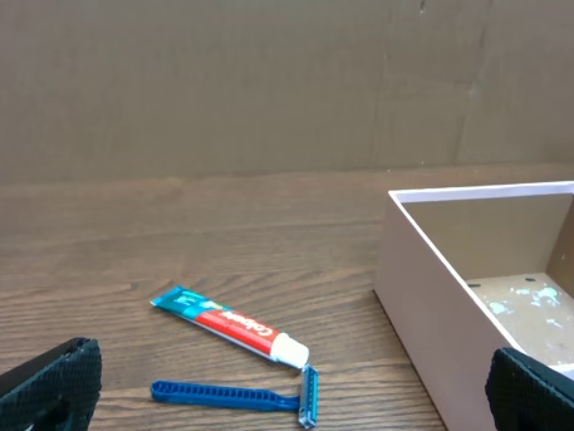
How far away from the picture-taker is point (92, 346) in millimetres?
94

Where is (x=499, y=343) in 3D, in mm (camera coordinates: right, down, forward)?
(106, 64, 200)

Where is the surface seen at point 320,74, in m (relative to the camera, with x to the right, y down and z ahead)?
(0.047, -0.194, 0.563)

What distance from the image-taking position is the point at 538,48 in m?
0.586

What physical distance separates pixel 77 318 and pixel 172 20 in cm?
36.7

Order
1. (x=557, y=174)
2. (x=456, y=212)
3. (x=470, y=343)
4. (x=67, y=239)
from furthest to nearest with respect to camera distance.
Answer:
(x=557, y=174) > (x=67, y=239) > (x=456, y=212) > (x=470, y=343)

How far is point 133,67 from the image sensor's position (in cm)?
52.6

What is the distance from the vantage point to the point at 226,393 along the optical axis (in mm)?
275

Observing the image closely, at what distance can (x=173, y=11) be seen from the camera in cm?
50.1

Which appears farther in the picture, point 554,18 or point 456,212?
point 554,18

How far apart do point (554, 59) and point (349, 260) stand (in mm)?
465

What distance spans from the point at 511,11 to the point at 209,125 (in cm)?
44.7

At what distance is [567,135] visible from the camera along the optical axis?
0.662 metres

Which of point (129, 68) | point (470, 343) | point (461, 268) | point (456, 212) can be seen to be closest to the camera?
point (470, 343)

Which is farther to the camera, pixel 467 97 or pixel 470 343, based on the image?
pixel 467 97

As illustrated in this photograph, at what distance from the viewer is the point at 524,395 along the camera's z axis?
0.080 m

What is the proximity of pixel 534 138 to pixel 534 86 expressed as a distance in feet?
0.290

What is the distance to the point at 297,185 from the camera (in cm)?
58.7

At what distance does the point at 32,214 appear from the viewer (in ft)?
1.650

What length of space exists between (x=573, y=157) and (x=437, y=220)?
498mm

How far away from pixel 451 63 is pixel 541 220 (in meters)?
0.302

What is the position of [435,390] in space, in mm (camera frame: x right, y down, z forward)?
(100, 118, 271)
